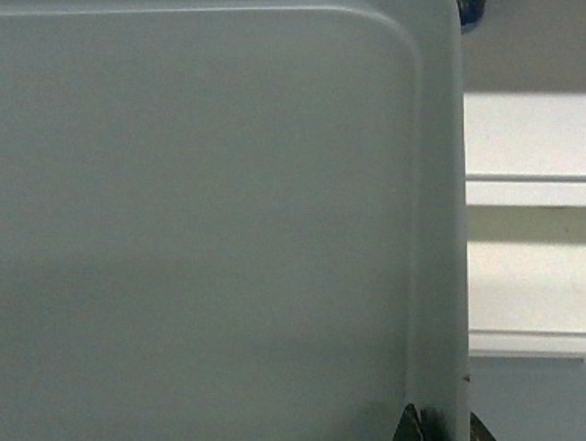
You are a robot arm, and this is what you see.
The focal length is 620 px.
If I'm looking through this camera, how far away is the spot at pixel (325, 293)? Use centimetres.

11.9 centimetres from the camera.

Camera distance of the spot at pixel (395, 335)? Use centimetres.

Depth: 11.2 centimetres.

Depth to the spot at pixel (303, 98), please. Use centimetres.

About 14.4 centimetres.

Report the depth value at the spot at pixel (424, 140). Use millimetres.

Depth: 136 millimetres.

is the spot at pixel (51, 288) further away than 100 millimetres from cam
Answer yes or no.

Yes

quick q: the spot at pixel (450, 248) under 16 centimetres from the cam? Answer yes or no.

Yes

